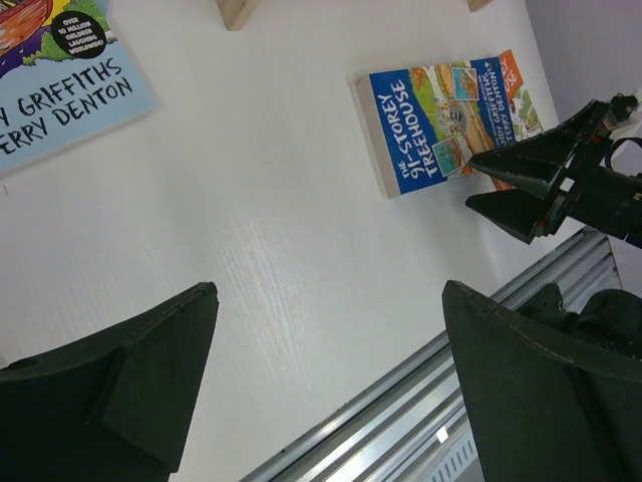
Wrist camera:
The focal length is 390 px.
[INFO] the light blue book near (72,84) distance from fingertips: 24.2 cm.
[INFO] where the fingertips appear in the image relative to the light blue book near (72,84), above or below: Below.
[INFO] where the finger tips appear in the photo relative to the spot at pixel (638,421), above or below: Above.
